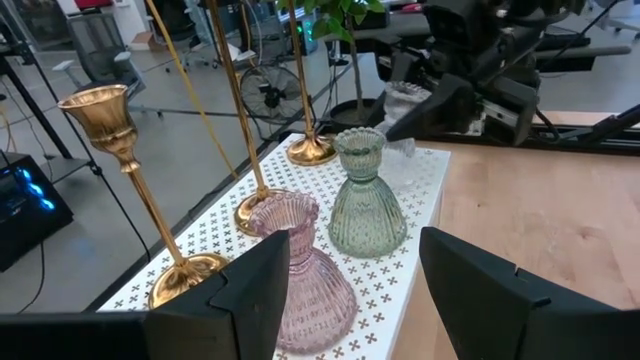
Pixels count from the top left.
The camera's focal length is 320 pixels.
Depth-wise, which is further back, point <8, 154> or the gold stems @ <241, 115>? point <8, 154>
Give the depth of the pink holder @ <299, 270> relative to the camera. roughly 0.6 ft
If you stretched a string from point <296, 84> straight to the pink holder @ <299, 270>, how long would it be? roughly 8.1 ft
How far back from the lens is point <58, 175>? roughly 7.7 ft
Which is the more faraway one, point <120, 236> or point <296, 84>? point <296, 84>
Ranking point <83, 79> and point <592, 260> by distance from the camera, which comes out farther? point <83, 79>
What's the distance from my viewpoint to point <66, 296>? roughly 5.1 ft
